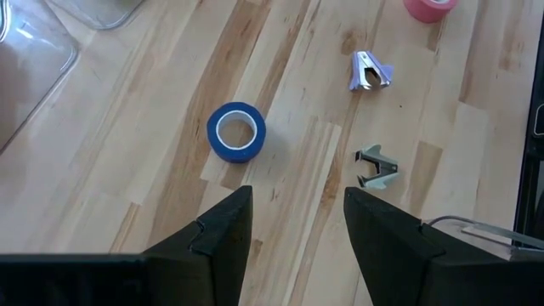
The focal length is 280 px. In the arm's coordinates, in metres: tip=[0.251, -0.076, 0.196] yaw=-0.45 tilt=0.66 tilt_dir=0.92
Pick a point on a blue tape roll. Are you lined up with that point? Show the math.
Blue tape roll: at (236, 132)
Going straight down, the gripper lands at: (255, 226)
Gap right in the image ≈ -0.024 m
Gap up in the image ≈ 0.102 m
Image right, in the arm's axes = (cos(yaw), sin(yaw)) = (cos(-0.45), sin(-0.45)) = (0.900, -0.435)
Image up, in the arm's axes = (-sin(yaw), cos(yaw)) = (0.435, 0.900)
Move = gap right × image right + gap up × image up = -0.024 × (0.900, -0.435) + 0.102 × (0.435, 0.900) = (0.023, 0.102) m
New position = tip + move = (0.251, -0.076) + (0.023, 0.102) = (0.274, 0.026) m
Distance to move = √(0.023² + 0.102²) = 0.105 m
Lined up (within 0.02 m)? 0.105 ≥ 0.02, so no
